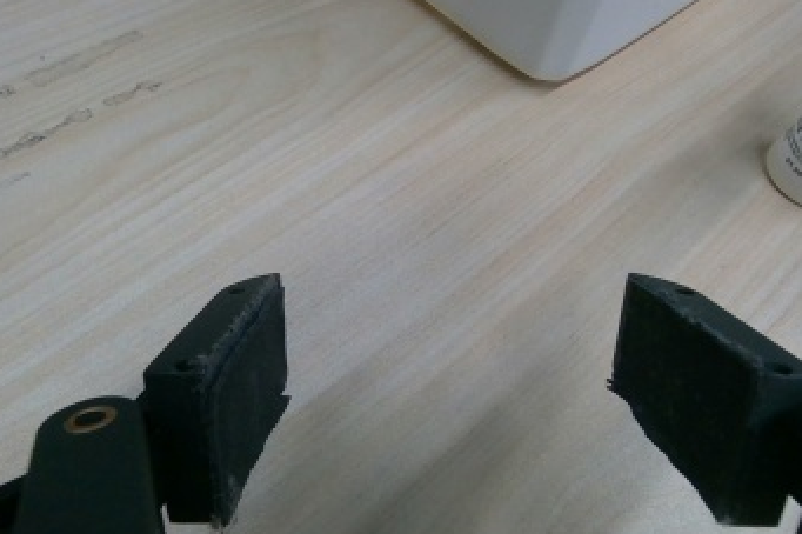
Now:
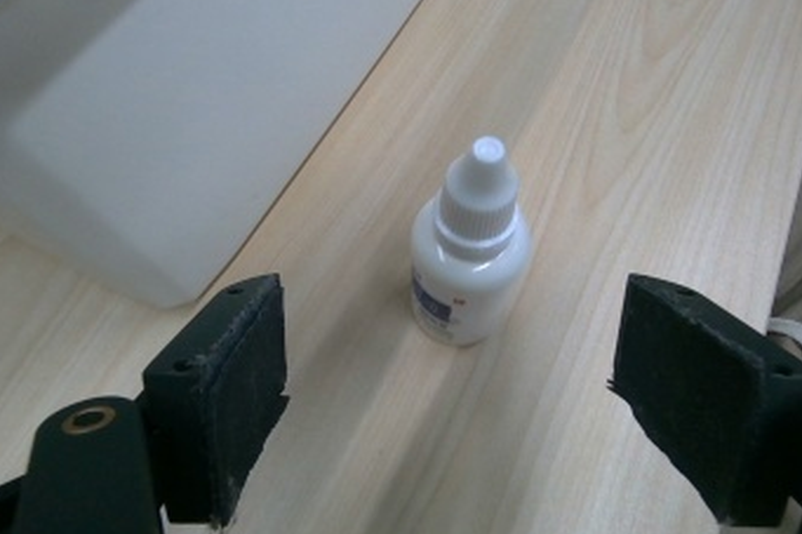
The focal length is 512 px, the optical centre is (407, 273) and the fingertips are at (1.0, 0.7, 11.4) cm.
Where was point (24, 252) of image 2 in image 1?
[394, 1]
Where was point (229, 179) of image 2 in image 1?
out of view
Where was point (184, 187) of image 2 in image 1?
out of view
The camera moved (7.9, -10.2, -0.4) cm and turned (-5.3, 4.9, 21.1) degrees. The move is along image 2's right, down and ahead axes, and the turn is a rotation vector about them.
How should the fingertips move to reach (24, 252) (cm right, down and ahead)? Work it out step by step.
In image 1: (394, 1)
Lens distortion: small
With the camera's turn undone = (394, 1) rotated by (5.3, -4.9, -21.1) degrees = (236, -33)
Disparity in y = -33 − 252 = -285 px
Pixels from centre = -33 − 273 = -306 px
Depth = (focal length × move down − pixels from centre × move ahead) / disparity = (512 × (-10.2) − (-306) × (-0.4)) / (-285) = (-5222.4 − 122.4) / (-285) = -5344.8 / (-285) = 18.8 cm
Right of the camera = (x − centre x) × depth / focal length = (24 − 407) × 18.8 / 512 = -14.1 cm
Down from the camera = (y − centre y) × depth / focal length = (252 − 273) × 18.8 / 512 = -0.8 cm
Offset = (right, down, depth) − fingertips = (-14.1, -0.8, 18.8) − (1.0, 0.7, 11.4) = (-15.1, -1.5, 7.4) cm
Is that point where the fingertips would close? no
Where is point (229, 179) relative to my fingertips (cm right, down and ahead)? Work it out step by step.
In image 1: out of view, so can't triangulate
Depth by eye ≈ 15.4 cm
Right of the camera = (x − centre x) × depth / focal length = (229 − 407) × 15.4 / 512 = -5.4 cm
Down from the camera = (y − centre y) × depth / focal length = (179 − 273) × 15.4 / 512 = -2.8 cm
Offset = (right, down, depth) − fingertips = (-5.4, -2.8, 15.4) − (1.0, 0.7, 11.4) = (-6.4, -3.5, 4.0) cm
Is that point where the fingertips would close? no
